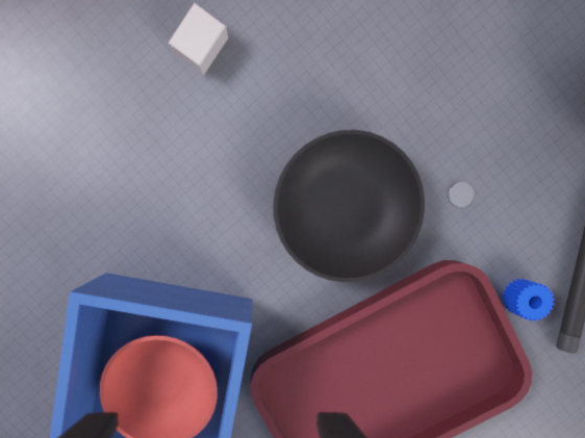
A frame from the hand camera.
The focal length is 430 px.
[request] Break down the path from the hand to the bowl at (349, 205) into its three gripper-frame parts. I need it in cm.
[reply] 7.9 centimetres to the right, 4.5 centimetres up, 23.3 centimetres forward
[request] For the TCP to reach the coin, what translation is needed in the TCP frame in cm?
[reply] 16.5 centimetres to the right, 5.4 centimetres up, 23.7 centimetres forward
[request] How far off are the gripper fingertips from the marker in cm?
[reply] about 34.4 centimetres
[request] Suppose you drive the end effector forward by 10 centimetres. Would you still come up short of the bowl at (158, 391)? (yes/no)
[reply] yes
[request] How far apart are the fingertips and the block in cm?
[reply] about 26.7 centimetres
[request] Left or right of the claw is the bowl at (158, 391)?
[reply] left
[request] Along the approach direction, how far must the gripper still advance to reach the bin at (118, 329) in cm?
[reply] about 23.2 centimetres
